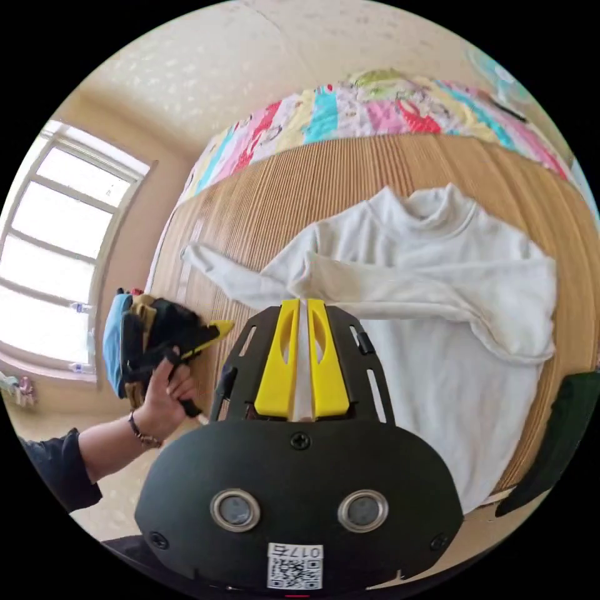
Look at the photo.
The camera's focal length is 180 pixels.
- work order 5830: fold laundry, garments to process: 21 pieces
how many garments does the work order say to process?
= the work order says 21 pieces.
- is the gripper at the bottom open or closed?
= closed, or very nearly
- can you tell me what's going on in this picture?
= a fisheye view shows a gripper with yellow fingers over a white high-necked top laid out on a bamboo mat, with a person's hand holding another yellow-tipped tool on the left and a colorful patterned cloth at the back.
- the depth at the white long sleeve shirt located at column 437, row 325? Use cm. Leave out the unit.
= 23.2
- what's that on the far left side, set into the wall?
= it's a window with bright light coming through it.
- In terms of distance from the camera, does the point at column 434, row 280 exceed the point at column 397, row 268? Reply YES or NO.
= NO
